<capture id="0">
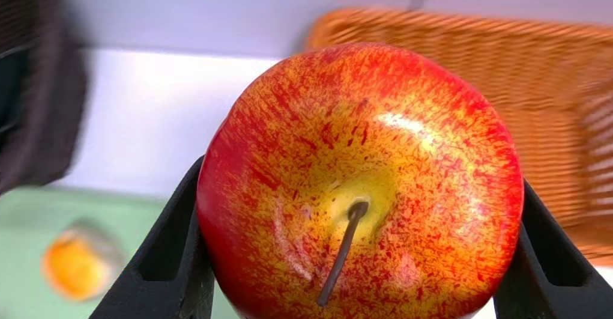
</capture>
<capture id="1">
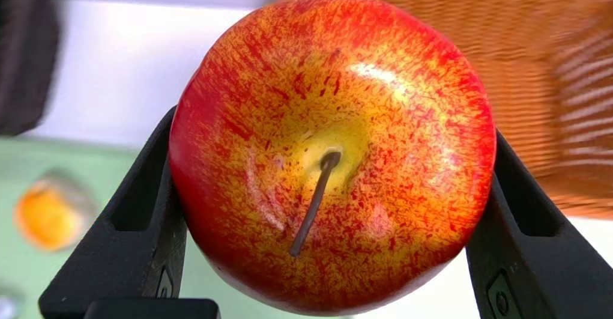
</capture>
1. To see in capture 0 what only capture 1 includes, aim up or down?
down
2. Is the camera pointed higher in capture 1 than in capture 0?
no
